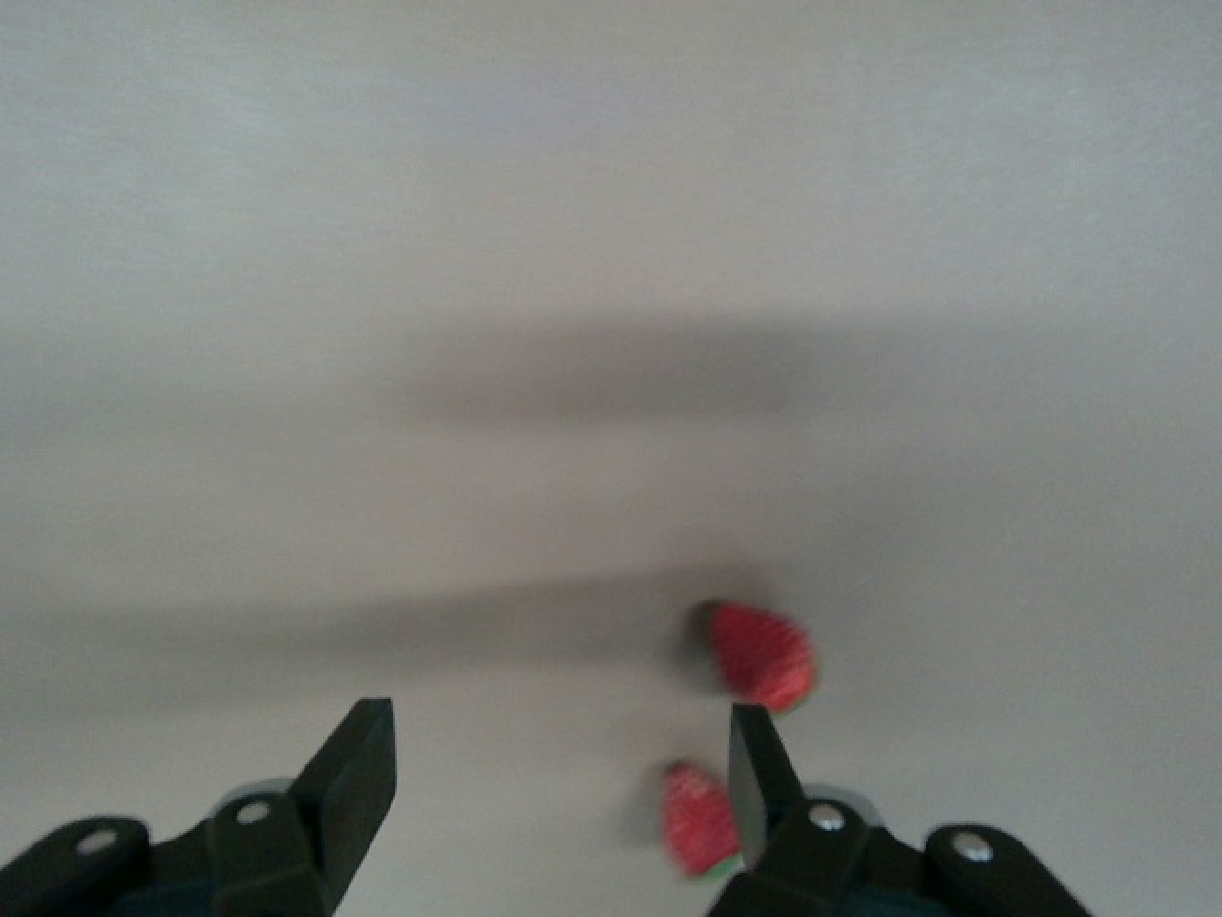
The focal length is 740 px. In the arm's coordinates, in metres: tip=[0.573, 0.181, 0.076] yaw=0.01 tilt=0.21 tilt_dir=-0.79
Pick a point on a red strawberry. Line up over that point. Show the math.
Red strawberry: pixel (697, 820)
Where the gripper would land: (544, 582)
Error right in the image ≈ 0.049 m
Error up in the image ≈ -0.086 m
Image right, in the arm's axes = (cos(yaw), sin(yaw)) = (cos(0.01), sin(0.01)) = (1.000, 0.010)
Image up, in the arm's axes = (-sin(yaw), cos(yaw)) = (-0.010, 1.000)
Move = error right · image right + error up · image up = 0.049 · (1.000, 0.010) + (-0.086) · (-0.010, 1.000) = (0.050, -0.086) m
Target = tip + move = (0.573, 0.181) + (0.050, -0.086) = (0.623, 0.095) m
Length of the move = √(0.050² + (-0.086)²) = 0.099 m
Already lined up (within 0.02 m)? 0.099 ≥ 0.02, so no
